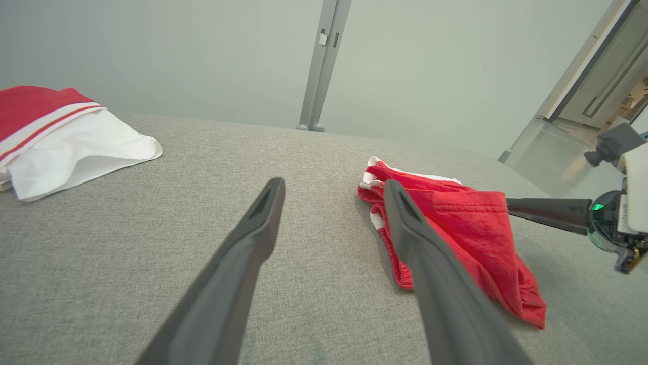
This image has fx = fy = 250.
<question>Depth reading at the spot at (475,22)?
1) 151.4 cm 2) 69.4 cm</question>
<answer>2)</answer>
<question>The spot at (236,163) or the spot at (159,86), which one's closer?
1) the spot at (236,163) 2) the spot at (159,86)</question>
<answer>1)</answer>
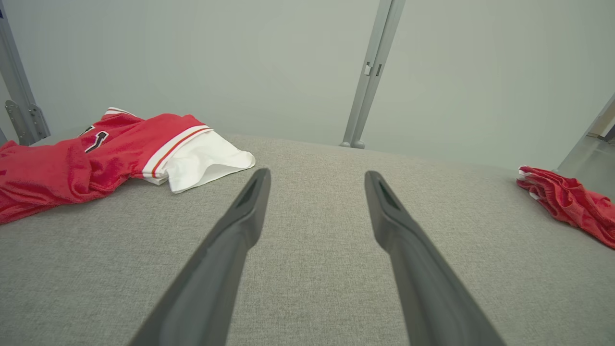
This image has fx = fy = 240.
<question>Depth reading at the spot at (115,45)?
1) 110.4 cm 2) 58.5 cm 3) 31.0 cm 4) 16.4 cm</question>
<answer>2)</answer>
<question>The spot at (411,83) or the spot at (195,41), which one's closer?
1) the spot at (195,41) 2) the spot at (411,83)</question>
<answer>1)</answer>
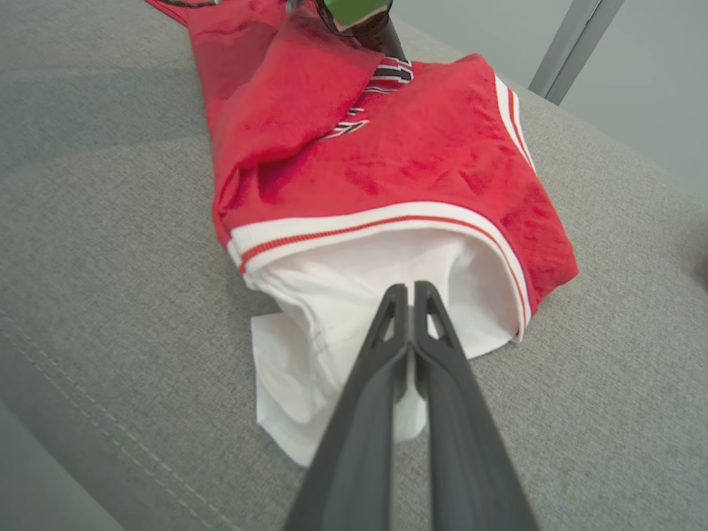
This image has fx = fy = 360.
<question>Depth reading at the spot at (9,346)?
1) 8.7 cm 2) 35.7 cm 3) 72.6 cm 4) 17.6 cm</question>
<answer>4)</answer>
<question>The spot at (638,177) or the spot at (293,101), which one's closer?
1) the spot at (638,177) 2) the spot at (293,101)</question>
<answer>2)</answer>
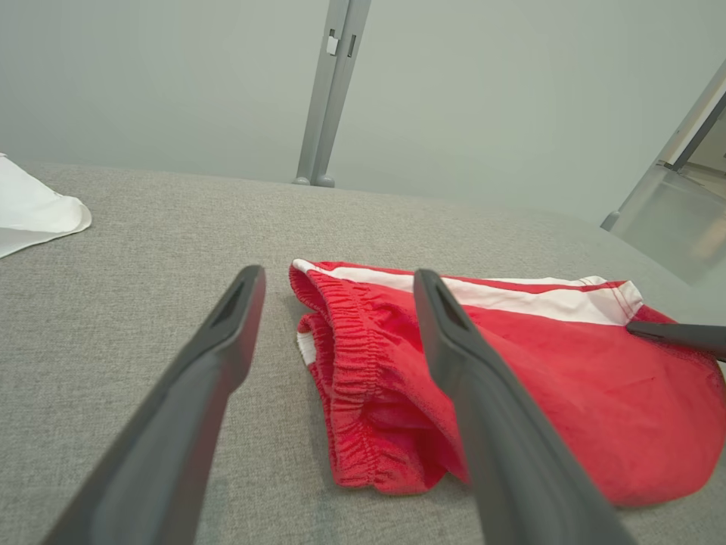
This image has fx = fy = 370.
<question>Depth reading at the spot at (51,355)?
1) 31.0 cm 2) 15.8 cm</question>
<answer>2)</answer>
<question>The spot at (141,512) or the spot at (265,228), which one's closer?
1) the spot at (141,512) 2) the spot at (265,228)</question>
<answer>1)</answer>
